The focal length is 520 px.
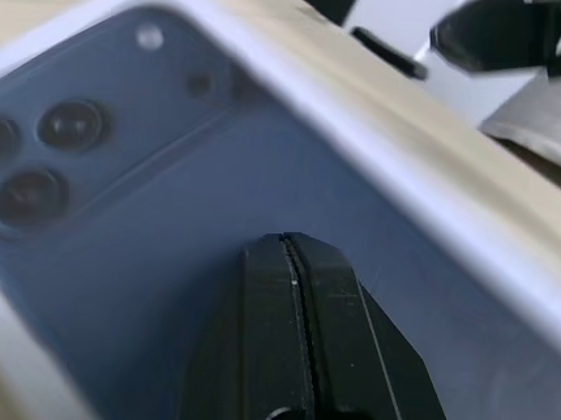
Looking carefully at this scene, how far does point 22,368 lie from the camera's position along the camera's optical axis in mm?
85

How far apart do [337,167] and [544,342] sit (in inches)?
2.16

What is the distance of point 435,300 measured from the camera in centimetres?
10.6

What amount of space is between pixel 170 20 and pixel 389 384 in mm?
118

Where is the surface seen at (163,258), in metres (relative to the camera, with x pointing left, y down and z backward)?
(0.024, 0.010, -0.105)

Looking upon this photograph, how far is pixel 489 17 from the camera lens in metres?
0.210

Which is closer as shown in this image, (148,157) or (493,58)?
(148,157)

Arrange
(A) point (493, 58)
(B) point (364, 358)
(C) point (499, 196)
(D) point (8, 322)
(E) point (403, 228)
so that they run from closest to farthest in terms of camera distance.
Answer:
(B) point (364, 358) → (D) point (8, 322) → (E) point (403, 228) → (A) point (493, 58) → (C) point (499, 196)

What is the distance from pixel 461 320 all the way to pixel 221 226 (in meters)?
0.052

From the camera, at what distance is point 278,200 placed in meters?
0.116

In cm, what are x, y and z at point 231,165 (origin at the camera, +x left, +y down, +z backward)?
(1.2, -1.1, -12.0)

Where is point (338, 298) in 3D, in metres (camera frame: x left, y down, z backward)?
(-0.008, 0.012, -0.072)

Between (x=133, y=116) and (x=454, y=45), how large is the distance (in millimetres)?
138

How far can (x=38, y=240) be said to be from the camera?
0.339ft

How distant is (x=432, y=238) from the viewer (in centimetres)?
11.1

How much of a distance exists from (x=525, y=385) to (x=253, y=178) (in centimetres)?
6.9

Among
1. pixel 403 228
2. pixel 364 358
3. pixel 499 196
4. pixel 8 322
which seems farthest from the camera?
pixel 499 196

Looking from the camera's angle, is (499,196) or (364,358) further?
(499,196)

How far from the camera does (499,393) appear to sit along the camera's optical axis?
99 mm

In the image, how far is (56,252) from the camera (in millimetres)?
102

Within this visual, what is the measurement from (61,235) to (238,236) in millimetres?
37

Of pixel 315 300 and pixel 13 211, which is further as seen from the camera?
pixel 13 211

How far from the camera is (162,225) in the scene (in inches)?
4.31
